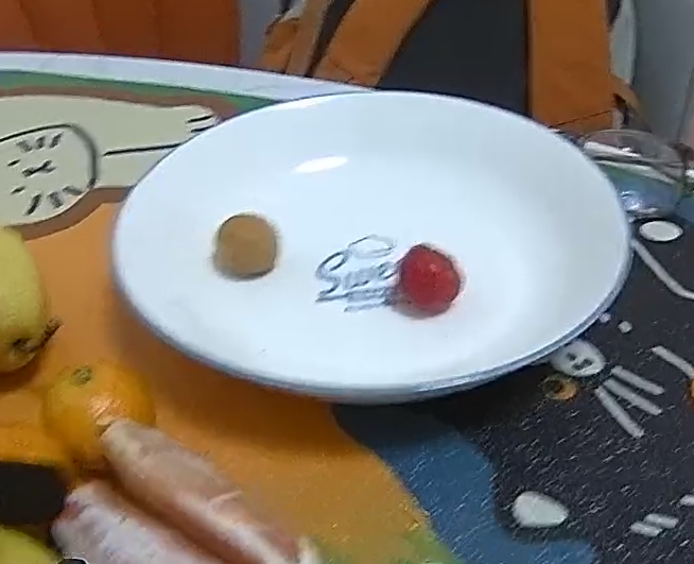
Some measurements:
<question>So which is further, the spot at pixel (476, 553) or the spot at pixel (226, 20)?
(a) the spot at pixel (476, 553) (b) the spot at pixel (226, 20)</question>
<answer>b</answer>
<question>I want to know how far the spot at pixel (180, 203) is from the camera.
(a) 35.1 cm (b) 21.4 cm (c) 57.7 cm</question>
<answer>a</answer>
<question>At what distance from the camera does the spot at pixel (398, 269) appear?
(a) 57.9 cm (b) 31.6 cm</question>
<answer>b</answer>
